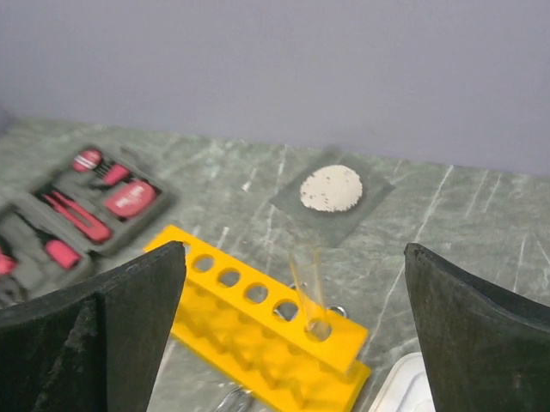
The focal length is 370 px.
[request] Measure how far the white lid at (406, 395) is from the gripper's fingertips. Tell me briefly.
[reply] roughly 10.2 in
